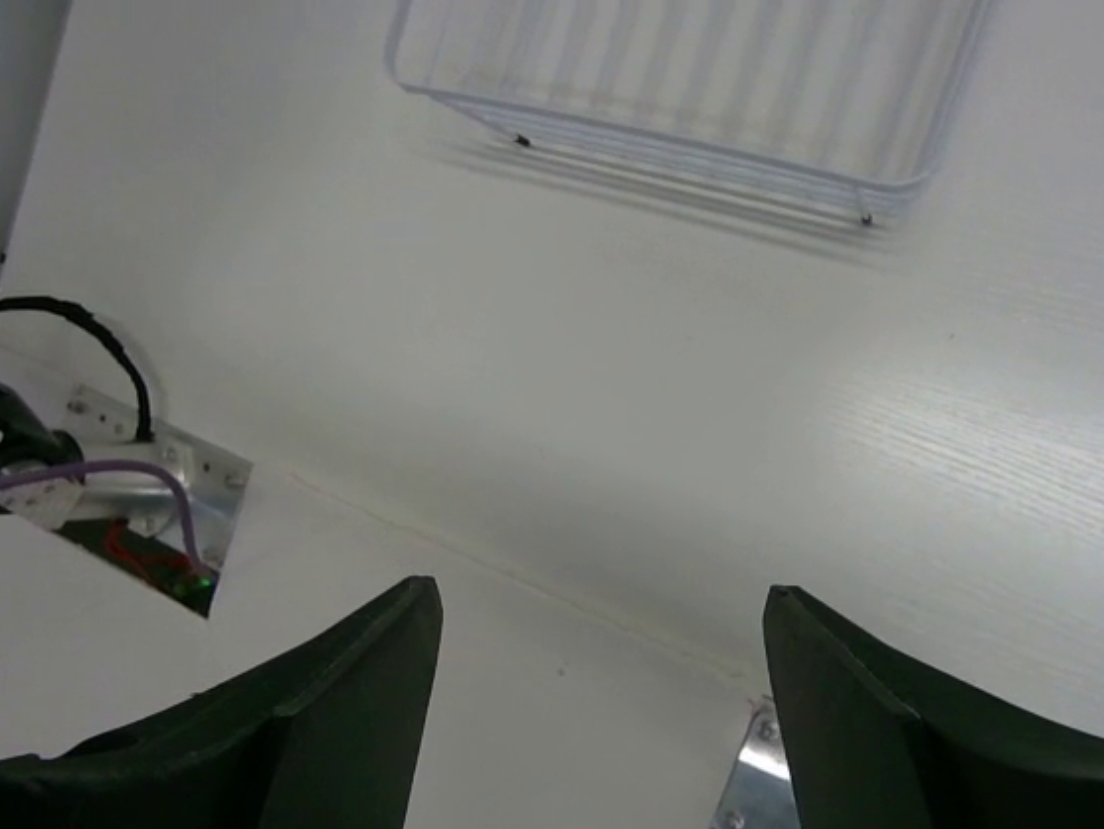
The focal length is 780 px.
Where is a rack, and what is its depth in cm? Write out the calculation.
Position in the image: (808, 103)
Edge pixels: (460, 111), (952, 111)
Apparent size = 952 − 460 = 492 px
Physical size ≈ 28.7 cm
Depth = focal length × physical size / apparent size = 780 × 28.7 / 492 = 45.5 cm
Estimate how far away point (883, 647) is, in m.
0.107
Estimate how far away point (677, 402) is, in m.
0.492
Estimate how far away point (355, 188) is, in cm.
57.1
